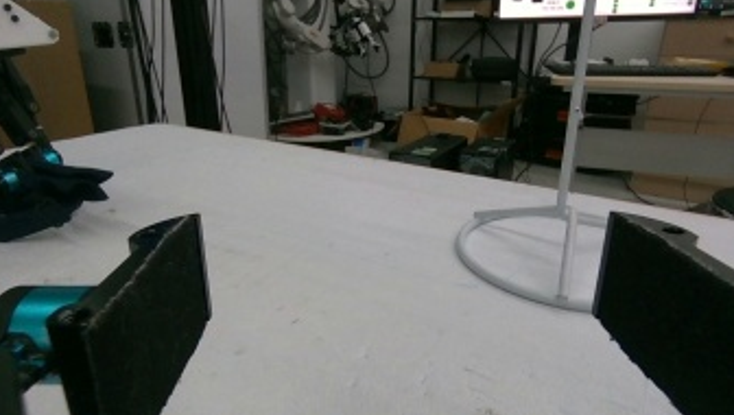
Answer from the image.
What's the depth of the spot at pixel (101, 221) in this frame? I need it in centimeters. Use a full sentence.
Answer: Seen from the camera, the spot at pixel (101, 221) lies at a depth of 35 centimeters.
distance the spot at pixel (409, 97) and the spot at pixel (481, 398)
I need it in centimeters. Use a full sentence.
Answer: The vector from the spot at pixel (409, 97) to the spot at pixel (481, 398) has a length of 329 centimeters.
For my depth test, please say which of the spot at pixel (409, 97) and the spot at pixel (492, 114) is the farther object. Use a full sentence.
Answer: Seen from the camera, of the spot at pixel (409, 97) and the spot at pixel (492, 114) the further one is the spot at pixel (409, 97).
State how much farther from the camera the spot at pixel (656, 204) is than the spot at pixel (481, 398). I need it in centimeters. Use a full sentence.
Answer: How much farther the spot at pixel (656, 204) is than the spot at pixel (481, 398) from the camera: 206 centimeters.
